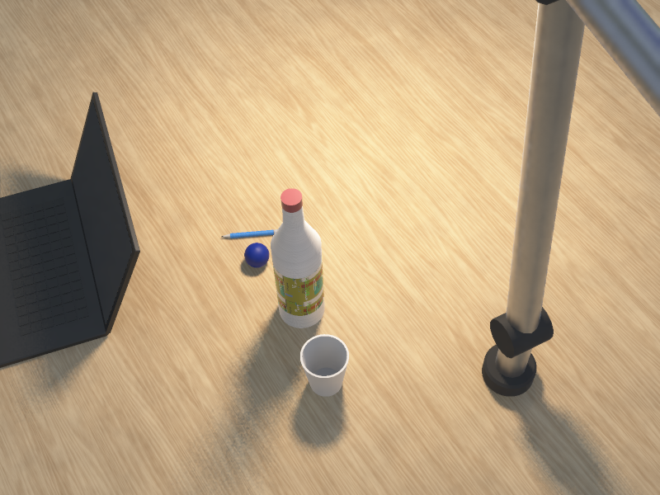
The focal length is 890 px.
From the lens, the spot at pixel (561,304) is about 147 centimeters away.
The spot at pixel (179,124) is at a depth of 172 centimeters.
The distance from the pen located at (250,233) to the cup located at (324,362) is 29 centimeters.
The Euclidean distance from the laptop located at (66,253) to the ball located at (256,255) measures 34 centimeters.
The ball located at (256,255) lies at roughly 149 centimeters from the camera.
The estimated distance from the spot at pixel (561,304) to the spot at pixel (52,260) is 87 centimeters.
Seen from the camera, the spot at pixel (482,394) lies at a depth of 138 centimeters.
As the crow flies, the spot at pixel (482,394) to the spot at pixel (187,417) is 46 centimeters.
